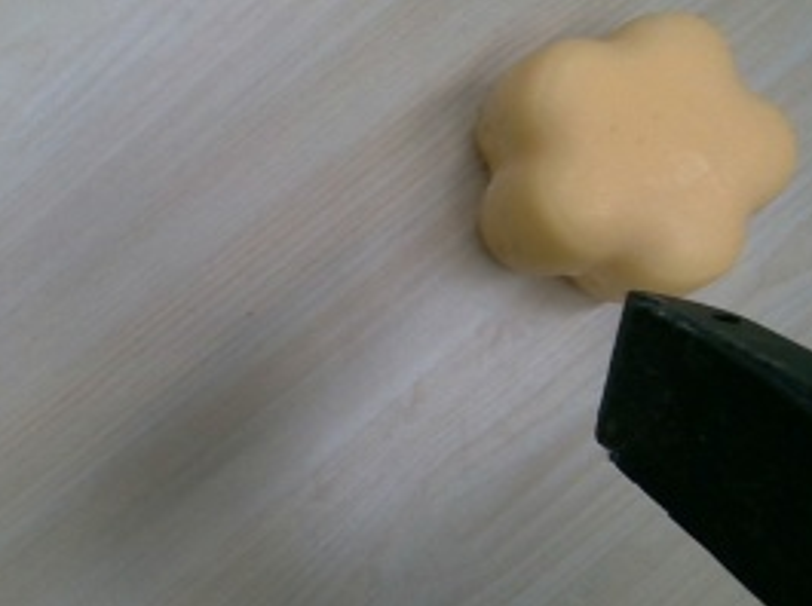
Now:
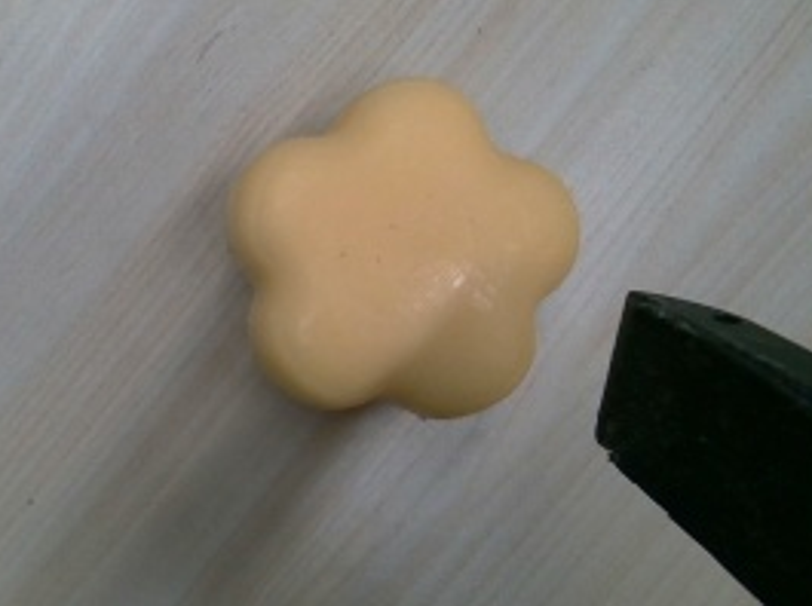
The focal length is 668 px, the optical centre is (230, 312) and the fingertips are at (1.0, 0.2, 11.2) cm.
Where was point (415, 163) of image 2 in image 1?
[677, 73]
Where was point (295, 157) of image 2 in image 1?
[578, 51]
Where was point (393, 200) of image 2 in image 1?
[657, 97]
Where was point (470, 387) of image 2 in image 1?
[692, 260]
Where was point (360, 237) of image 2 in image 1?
[628, 119]
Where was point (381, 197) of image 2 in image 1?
[648, 93]
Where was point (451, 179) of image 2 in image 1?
[705, 91]
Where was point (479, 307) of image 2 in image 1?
[714, 195]
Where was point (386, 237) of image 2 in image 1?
[648, 124]
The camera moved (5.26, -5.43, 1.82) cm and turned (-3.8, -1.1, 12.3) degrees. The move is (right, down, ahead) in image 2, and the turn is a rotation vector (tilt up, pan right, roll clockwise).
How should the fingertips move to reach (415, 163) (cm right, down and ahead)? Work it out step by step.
Same point in image 1: (677, 73)
Lens distortion: small
Without the rotation = (677, 73) rotated by (3.8, 1.1, -12.3) degrees = (641, -78)
Disparity in y = -78 − 163 = -241 px
Pixels from centre = -78 − 312 = -390 px
Depth = (focal length × move down − pixels from centre × move ahead) ÷ disparity = (668 × (-5.43) − (-390) × 1.82) ÷ (-241) = (-3627.24 − (-709.8)) ÷ (-241) = -2917.44 ÷ (-241) = 12.1 cm
Right of the camera = (x − centre x) × depth ÷ focal length = (415 − 230) × 12.1 ÷ 668 = 3.4 cm
Down from the camera = (y − centre y) × depth ÷ focal length = (163 − 312) × 12.1 ÷ 668 = -2.7 cm
Offset = (right, down, depth) − fingertips = (3.4, -2.7, 12.1) − (1.0, 0.2, 11.2) = (2.4, -2.9, 0.9) cm
Between the fingers? no
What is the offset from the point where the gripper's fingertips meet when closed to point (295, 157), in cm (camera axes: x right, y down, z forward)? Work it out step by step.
Same point in image 1: (578, 51)
Lens distortion: small
Without the rotation = (578, 51) rotated by (3.8, 1.1, -12.3) degrees = (535, -78)
Disparity in x = 535 − 295 = 240 px
Pixels from centre = 535 − 230 = 305 px
Depth = (focal length × move right − pixels from centre × move ahead) ÷ disparity = (668 × 5.26 − 305 × 1.82) ÷ 240 = (3513.68 − 555.1) ÷ 240 = 2958.58 ÷ 240 = 12.3 cm
Right of the camera = (x − centre x) × depth ÷ focal length = (295 − 230) × 12.3 ÷ 668 = 1.2 cm
Down from the camera = (y − centre y) × depth ÷ focal length = (157 − 312) × 12.3 ÷ 668 = -2.9 cm
Offset = (right, down, depth) − fingertips = (1.2, -2.9, 12.3) − (1.0, 0.2, 11.2) = (0.2, -3.1, 1.1) cm
Between the fingers? no
